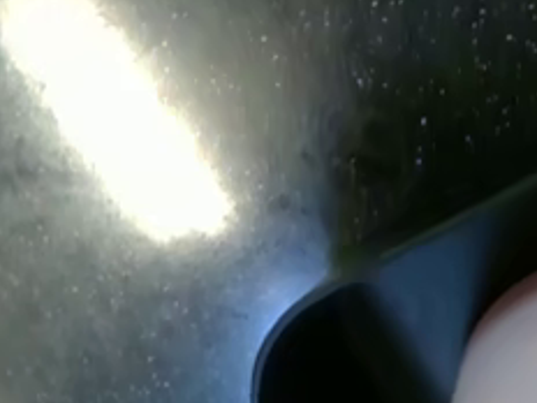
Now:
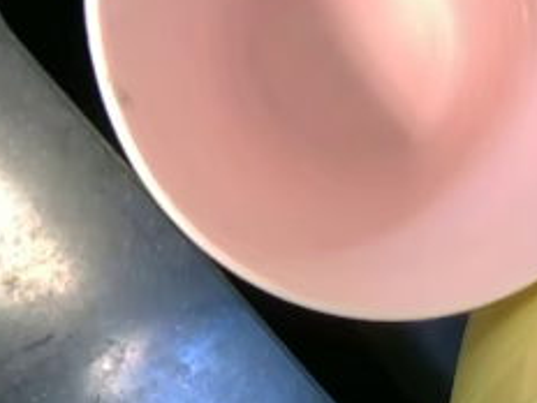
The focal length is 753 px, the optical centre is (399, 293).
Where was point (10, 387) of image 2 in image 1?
out of view
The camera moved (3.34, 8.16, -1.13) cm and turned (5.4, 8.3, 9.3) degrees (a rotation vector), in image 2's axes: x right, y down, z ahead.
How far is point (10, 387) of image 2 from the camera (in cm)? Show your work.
In image 1: out of view, so can't triangulate
Depth: about 18.1 cm
